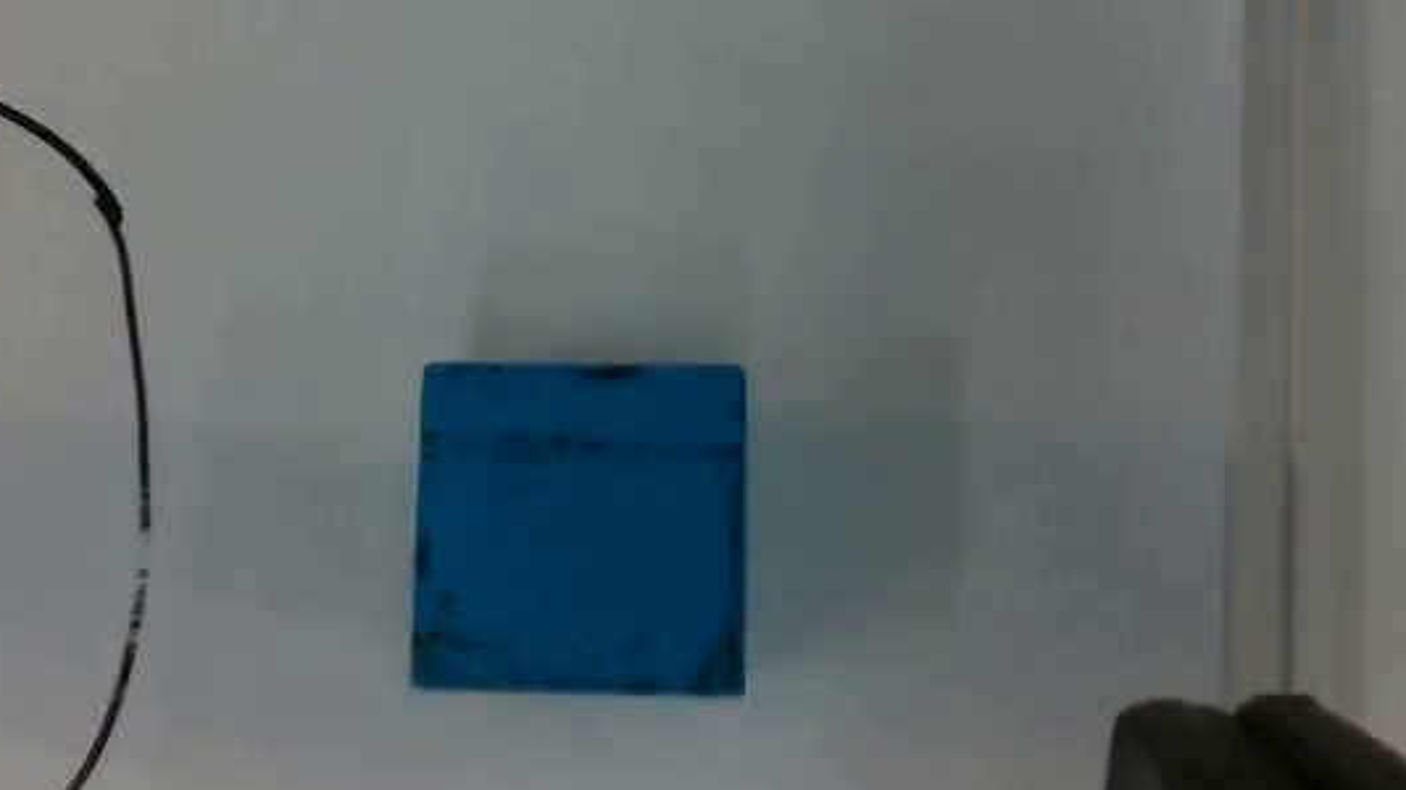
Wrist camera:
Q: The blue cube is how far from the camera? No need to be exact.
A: 24 centimeters
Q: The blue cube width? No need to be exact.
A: 5 centimeters
